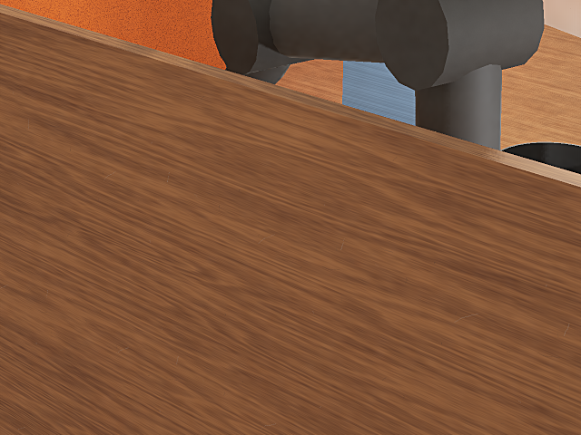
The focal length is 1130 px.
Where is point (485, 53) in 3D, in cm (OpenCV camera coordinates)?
(15.7, -13.2, 91.2)

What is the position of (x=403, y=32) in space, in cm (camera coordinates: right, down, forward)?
(9.3, -15.2, 92.7)

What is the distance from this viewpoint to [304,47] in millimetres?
1100

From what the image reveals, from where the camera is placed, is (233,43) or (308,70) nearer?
(233,43)

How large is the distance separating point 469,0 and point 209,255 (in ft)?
1.189

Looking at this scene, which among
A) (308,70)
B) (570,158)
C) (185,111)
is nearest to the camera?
(185,111)

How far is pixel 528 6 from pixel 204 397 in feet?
1.725

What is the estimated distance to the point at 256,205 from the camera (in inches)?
40.31

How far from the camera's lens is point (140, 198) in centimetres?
113.1

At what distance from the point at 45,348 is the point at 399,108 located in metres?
1.392

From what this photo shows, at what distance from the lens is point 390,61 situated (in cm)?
95.1

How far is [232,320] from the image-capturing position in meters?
1.103

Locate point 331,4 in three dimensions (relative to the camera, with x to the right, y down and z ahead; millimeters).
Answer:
(38, -197, 1043)

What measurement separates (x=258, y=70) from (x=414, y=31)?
0.930ft

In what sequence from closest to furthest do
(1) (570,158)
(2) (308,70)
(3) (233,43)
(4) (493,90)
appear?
(4) (493,90) → (3) (233,43) → (1) (570,158) → (2) (308,70)

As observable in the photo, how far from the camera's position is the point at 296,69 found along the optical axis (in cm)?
469.3

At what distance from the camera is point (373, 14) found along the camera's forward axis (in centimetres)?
98.5

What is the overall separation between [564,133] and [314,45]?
315.5 cm

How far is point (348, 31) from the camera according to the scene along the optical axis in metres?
1.020

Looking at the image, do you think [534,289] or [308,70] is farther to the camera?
[308,70]

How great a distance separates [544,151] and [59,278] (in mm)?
787

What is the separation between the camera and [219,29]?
119.1 centimetres

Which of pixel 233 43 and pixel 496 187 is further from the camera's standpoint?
pixel 233 43
